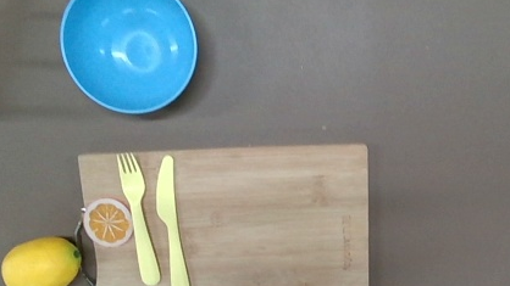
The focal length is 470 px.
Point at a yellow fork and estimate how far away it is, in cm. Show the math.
Position in the image: (138, 219)
Edges: (127, 153), (153, 285)
Size in pixels = √((153 - 127)² + (285 - 153)²) = 135 px
Real size ≈ 15.9 cm
Depth = focal length · real size / size in pixels = 470 · 15.9 / 135 = 55.4 cm
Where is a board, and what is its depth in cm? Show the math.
Position in the image: (272, 241)
Edges: (94, 250), (368, 238)
Size in pixels = √((368 - 94)² + (250 - 238)²) = 274 px
Real size ≈ 32.7 cm
Depth = focal length · real size / size in pixels = 470 · 32.7 / 274 = 56.1 cm
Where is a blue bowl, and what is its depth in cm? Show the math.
Position in the image: (127, 44)
Edges: (70, 72), (188, 13)
Size in pixels = √((188 - 70)² + (72 - 13)²) = 132 px
Real size ≈ 13.4 cm
Depth = focal length · real size / size in pixels = 470 · 13.4 / 132 = 47.7 cm
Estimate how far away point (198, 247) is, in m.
0.565
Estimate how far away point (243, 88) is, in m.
0.537
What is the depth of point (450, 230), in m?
0.586
